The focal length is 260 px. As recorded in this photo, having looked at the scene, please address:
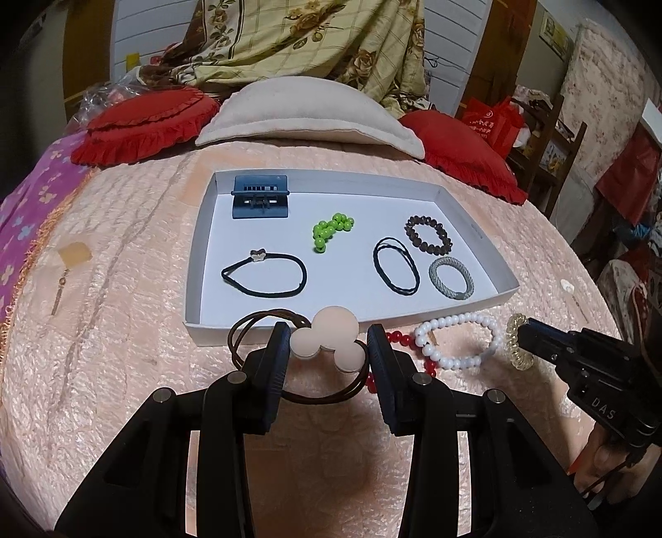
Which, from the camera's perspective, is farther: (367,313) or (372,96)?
(372,96)

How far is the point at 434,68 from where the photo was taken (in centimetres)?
84.4

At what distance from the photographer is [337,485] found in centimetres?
11.9

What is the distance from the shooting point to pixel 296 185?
0.997 ft

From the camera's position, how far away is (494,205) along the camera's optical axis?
0.441 m

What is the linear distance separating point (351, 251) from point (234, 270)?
11.5cm

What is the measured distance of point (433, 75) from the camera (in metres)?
0.872

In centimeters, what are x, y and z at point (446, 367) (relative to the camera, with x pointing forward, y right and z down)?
(18.2, 9.7, 7.8)

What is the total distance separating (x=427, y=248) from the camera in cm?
27.8

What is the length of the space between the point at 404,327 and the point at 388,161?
35.2 cm

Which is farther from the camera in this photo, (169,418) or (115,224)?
(115,224)

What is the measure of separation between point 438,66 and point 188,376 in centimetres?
140.6

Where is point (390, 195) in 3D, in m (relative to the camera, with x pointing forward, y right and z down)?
(0.346, 0.090, -0.110)

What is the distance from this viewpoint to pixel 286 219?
0.889 ft

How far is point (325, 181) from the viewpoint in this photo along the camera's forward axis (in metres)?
0.310

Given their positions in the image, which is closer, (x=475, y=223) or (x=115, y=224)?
(x=115, y=224)

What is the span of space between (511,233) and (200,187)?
503mm

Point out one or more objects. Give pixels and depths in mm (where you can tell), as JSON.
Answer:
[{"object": "beige pillow", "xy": [306, 111], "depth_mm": 375}, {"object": "brown bracelet", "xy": [428, 234]}, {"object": "small earring card", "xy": [75, 252]}, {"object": "blue hair clip", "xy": [260, 202], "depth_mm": 258}, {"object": "pink mouse-shaped charm", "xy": [329, 336], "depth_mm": 126}, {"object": "pink quilted bedspread", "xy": [102, 331]}]
